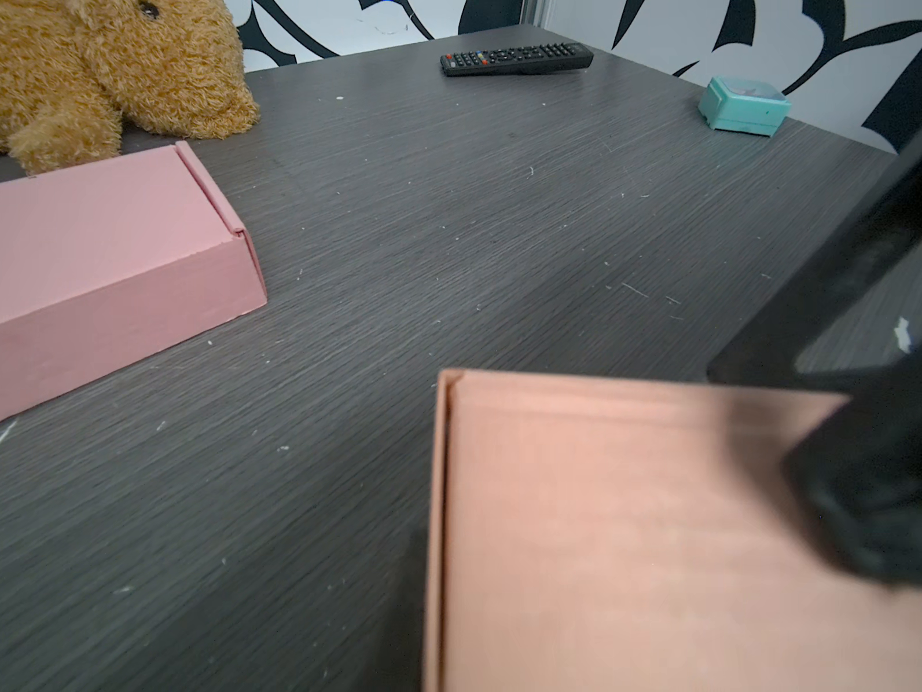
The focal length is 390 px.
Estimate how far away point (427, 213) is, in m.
0.271
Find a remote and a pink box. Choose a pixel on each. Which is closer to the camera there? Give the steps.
Remote: at (553, 56), depth ≈ 44.7 cm
Pink box: at (51, 276), depth ≈ 15.7 cm
Depths: 15.7 < 44.7
Answer: pink box
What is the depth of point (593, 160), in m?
0.335
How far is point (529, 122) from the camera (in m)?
0.376
